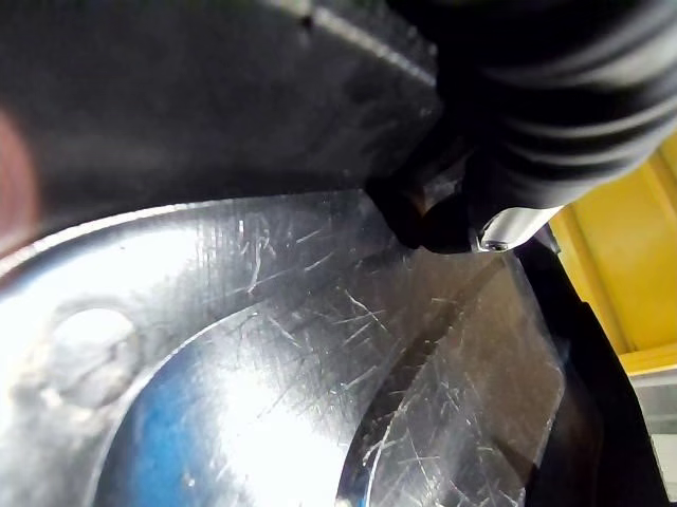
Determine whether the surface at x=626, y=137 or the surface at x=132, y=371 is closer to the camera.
surface at x=626, y=137
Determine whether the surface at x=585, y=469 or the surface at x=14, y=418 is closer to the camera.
surface at x=14, y=418
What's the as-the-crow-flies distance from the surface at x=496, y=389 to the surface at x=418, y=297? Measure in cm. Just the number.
5
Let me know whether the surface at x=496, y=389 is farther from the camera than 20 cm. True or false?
false
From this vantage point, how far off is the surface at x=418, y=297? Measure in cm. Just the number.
13
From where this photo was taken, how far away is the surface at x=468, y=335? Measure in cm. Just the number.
13
